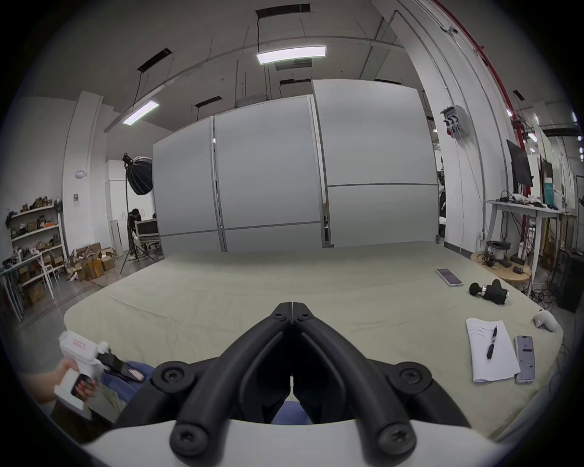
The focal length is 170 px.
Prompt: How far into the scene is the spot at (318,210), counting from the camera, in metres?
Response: It's roughly 1.503 metres from the lens.

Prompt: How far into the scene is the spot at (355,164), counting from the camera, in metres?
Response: It's roughly 1.375 metres from the lens.

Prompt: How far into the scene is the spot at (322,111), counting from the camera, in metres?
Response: It's roughly 1.308 metres from the lens.

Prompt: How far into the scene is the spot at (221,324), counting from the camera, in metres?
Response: It's roughly 0.442 metres from the lens.

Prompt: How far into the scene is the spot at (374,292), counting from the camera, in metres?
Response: It's roughly 0.536 metres from the lens.

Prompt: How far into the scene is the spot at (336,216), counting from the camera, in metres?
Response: It's roughly 1.482 metres from the lens.

